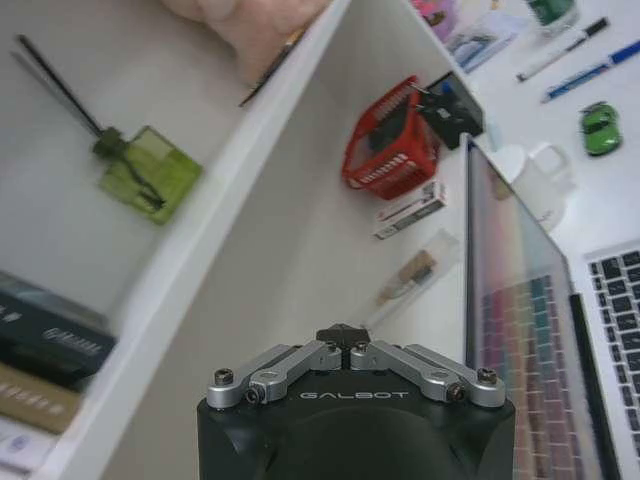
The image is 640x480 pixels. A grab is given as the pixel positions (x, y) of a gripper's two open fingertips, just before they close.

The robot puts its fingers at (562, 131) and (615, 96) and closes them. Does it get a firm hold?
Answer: No

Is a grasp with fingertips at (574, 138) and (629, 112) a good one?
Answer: Yes

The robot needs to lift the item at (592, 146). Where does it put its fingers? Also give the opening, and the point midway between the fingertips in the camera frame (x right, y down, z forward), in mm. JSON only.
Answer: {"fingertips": [[575, 138], [628, 115]], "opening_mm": 59, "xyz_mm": [358, -152, 501]}

